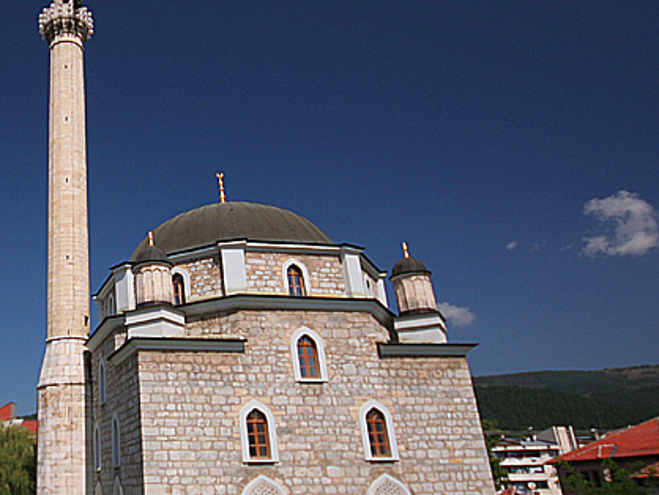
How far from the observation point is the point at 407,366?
16.1 meters

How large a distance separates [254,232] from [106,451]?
6965mm

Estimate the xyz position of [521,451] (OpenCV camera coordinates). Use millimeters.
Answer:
(19629, 21203, 69450)

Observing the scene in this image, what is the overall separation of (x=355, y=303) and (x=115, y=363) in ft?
20.2

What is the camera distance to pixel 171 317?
1482cm

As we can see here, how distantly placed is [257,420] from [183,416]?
1.71m

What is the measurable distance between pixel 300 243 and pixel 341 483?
611 centimetres

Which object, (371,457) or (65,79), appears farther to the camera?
(65,79)

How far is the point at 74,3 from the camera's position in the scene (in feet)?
74.3

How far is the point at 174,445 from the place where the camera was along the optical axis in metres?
13.4

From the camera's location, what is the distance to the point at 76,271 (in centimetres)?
1957

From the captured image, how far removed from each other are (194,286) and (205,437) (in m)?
4.21

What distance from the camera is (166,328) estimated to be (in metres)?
14.7

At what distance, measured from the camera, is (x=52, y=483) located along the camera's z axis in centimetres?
1726

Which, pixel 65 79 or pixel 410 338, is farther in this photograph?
pixel 65 79

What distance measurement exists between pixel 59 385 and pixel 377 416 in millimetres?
9407

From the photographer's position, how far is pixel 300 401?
1486cm

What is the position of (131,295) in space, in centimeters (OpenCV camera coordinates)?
(-530, 130, 1656)

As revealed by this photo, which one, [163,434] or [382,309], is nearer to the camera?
[163,434]

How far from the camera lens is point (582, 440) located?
84.1 meters

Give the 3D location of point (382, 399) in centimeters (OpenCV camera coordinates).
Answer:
(122, 364, 1555)

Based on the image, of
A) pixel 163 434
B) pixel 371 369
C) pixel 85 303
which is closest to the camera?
pixel 163 434

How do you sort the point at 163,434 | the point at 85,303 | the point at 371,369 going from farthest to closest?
1. the point at 85,303
2. the point at 371,369
3. the point at 163,434
